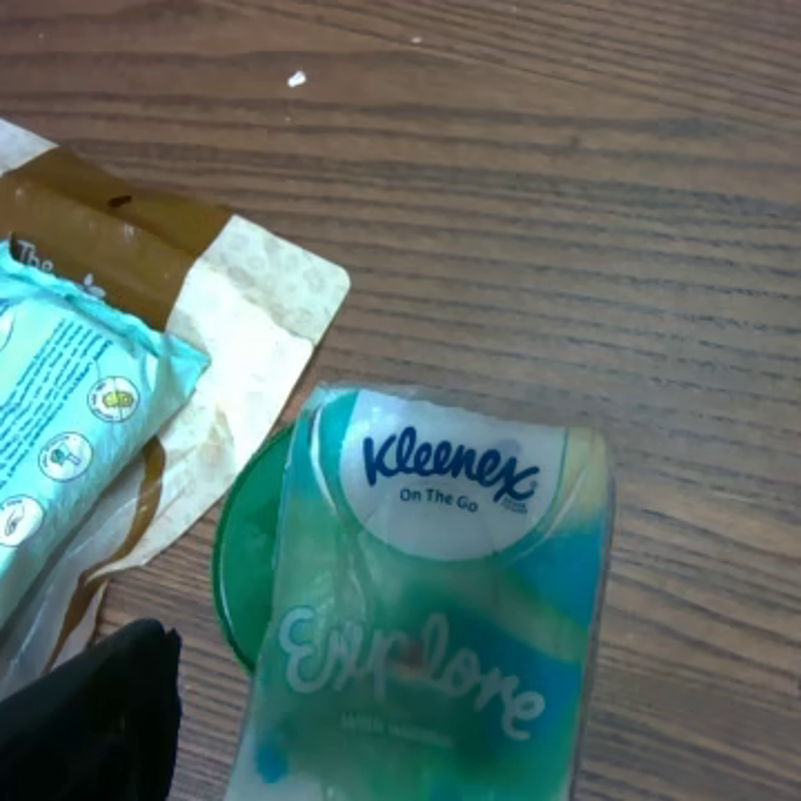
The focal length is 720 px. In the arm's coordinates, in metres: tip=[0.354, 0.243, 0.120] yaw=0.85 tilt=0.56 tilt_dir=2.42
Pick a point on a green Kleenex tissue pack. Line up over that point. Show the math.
Green Kleenex tissue pack: pixel (417, 588)
Where the gripper would land: (508, 638)
Error right in the image ≈ -0.014 m
Error up in the image ≈ 0.007 m
Image right, in the arm's axes = (cos(yaw), sin(yaw)) = (cos(0.85), sin(0.85)) = (0.660, 0.751)
Image up, in the arm's axes = (-sin(yaw), cos(yaw)) = (-0.751, 0.660)
Move = error right × image right + error up × image up = -0.014 × (0.660, 0.751) + 0.007 × (-0.751, 0.660) = (-0.014, -0.006) m
Target = tip + move = (0.354, 0.243) + (-0.014, -0.006) = (0.340, 0.237) m
Distance to move = √((-0.014)² + (-0.006)²) = 0.015 m
Lined up to begin with (within 0.02 m)? 0.015 < 0.02, so yes
